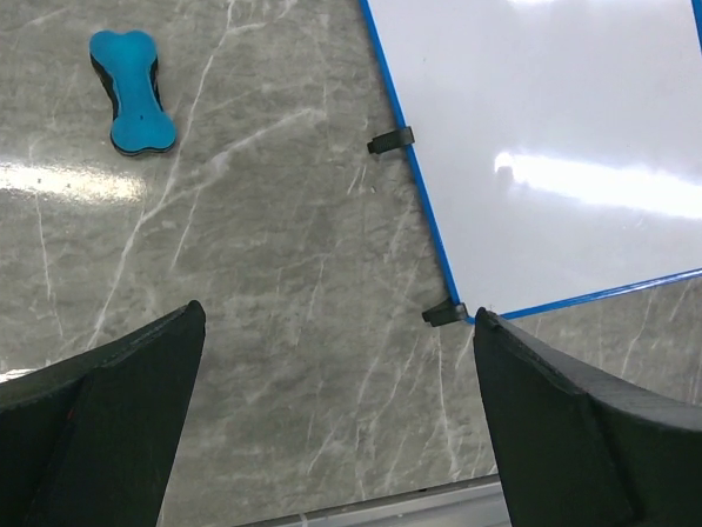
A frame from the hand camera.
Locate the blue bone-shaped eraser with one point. column 133, row 93
